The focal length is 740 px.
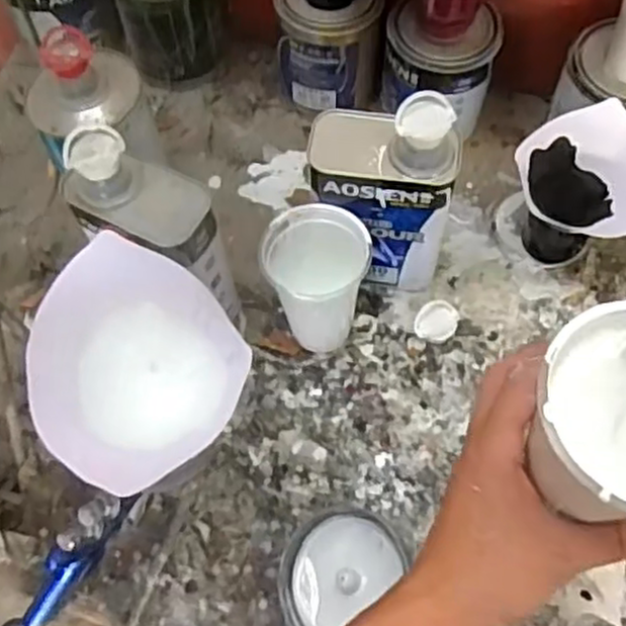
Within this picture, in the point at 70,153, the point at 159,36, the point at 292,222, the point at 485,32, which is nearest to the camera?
the point at 70,153

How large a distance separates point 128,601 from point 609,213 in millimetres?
510

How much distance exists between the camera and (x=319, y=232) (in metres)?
0.647

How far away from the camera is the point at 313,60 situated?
0.706 meters

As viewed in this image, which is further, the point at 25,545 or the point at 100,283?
the point at 25,545

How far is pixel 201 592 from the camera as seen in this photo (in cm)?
60.3

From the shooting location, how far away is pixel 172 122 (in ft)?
2.604

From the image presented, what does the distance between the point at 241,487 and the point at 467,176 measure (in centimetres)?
38.4

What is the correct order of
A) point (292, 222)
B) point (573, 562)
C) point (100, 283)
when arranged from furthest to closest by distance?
1. point (292, 222)
2. point (100, 283)
3. point (573, 562)

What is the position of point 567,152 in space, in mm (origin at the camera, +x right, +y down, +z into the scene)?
(226, -143, 647)

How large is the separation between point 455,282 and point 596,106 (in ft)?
0.654

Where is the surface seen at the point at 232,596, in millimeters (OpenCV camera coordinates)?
(-63, 221, 602)

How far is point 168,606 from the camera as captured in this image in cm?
59.9

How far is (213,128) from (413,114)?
0.332m

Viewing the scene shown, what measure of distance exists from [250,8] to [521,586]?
2.226ft

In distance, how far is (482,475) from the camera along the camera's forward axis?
0.354 metres

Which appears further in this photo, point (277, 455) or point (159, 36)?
point (159, 36)

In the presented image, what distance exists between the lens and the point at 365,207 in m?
0.578

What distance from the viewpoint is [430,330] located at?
66.6cm

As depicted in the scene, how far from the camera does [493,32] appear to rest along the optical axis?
0.666 m

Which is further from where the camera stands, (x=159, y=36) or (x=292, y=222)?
(x=159, y=36)

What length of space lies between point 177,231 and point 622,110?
0.389m

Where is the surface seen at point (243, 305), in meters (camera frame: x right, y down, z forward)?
(-0.066, -0.008, 0.706)
